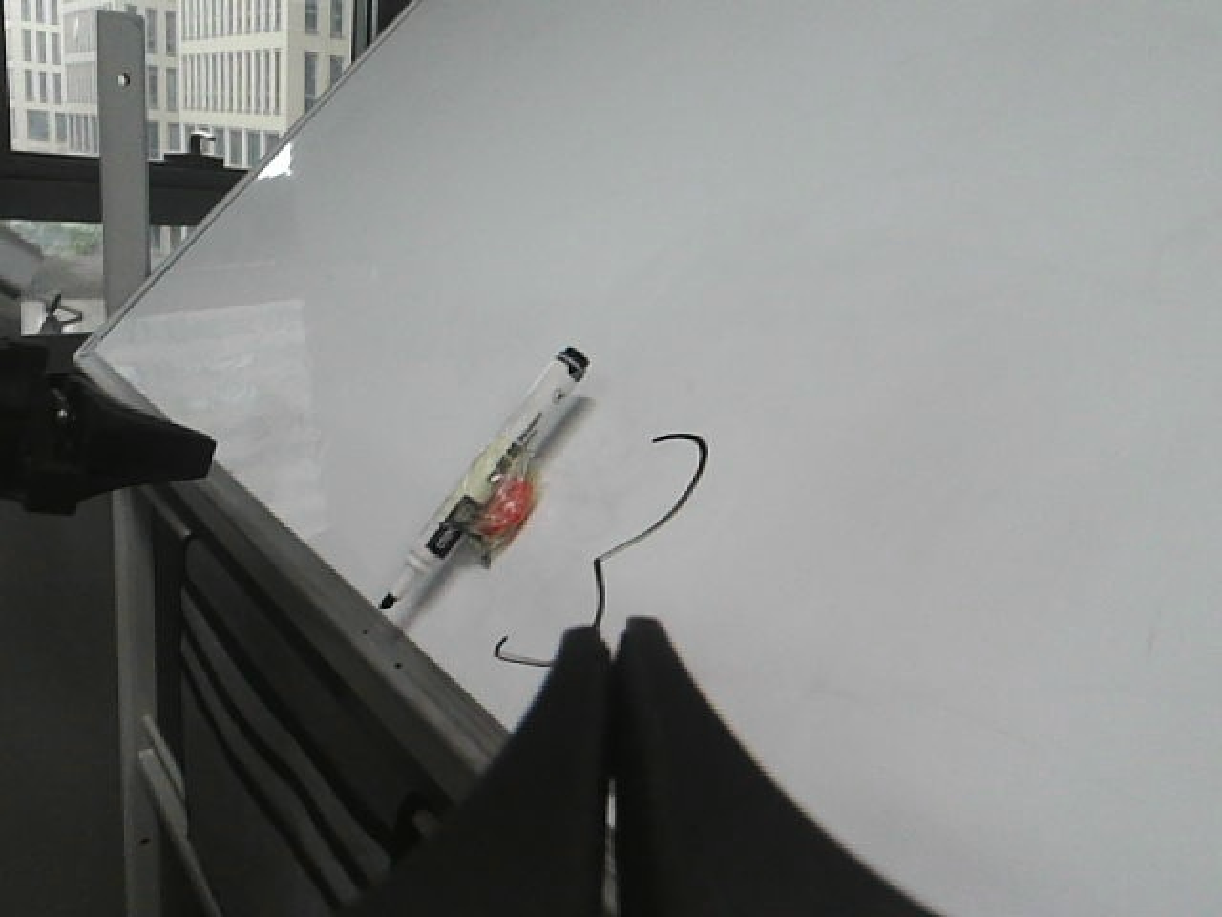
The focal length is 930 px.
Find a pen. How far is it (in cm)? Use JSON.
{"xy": [537, 415], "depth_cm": 40.7}
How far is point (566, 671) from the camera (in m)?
0.097
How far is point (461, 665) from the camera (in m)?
0.381
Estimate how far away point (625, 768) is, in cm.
9.1
